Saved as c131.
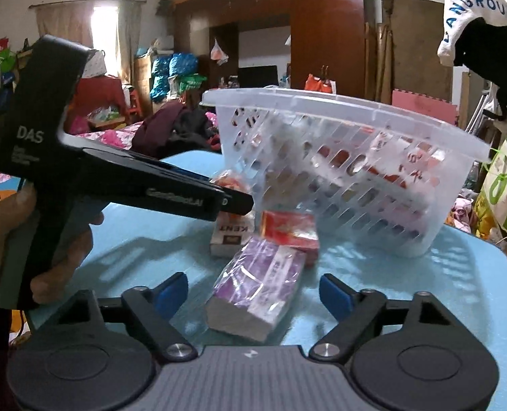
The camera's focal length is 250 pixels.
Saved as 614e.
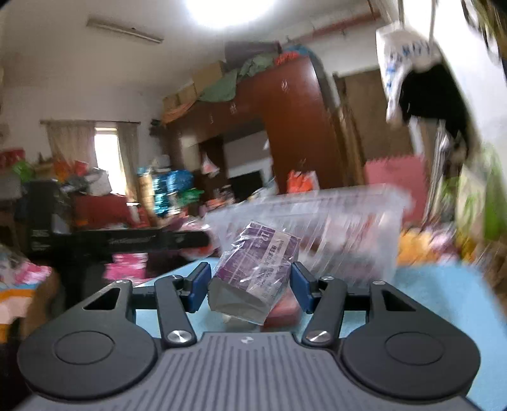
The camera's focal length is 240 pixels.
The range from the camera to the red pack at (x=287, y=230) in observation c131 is 202 millimetres.
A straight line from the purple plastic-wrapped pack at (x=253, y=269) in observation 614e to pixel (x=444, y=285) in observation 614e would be 272 millimetres long.
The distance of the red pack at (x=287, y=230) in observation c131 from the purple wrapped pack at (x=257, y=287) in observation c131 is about 86 millimetres.
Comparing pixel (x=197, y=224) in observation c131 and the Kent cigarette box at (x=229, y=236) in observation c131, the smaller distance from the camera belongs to the Kent cigarette box at (x=229, y=236) in observation c131.
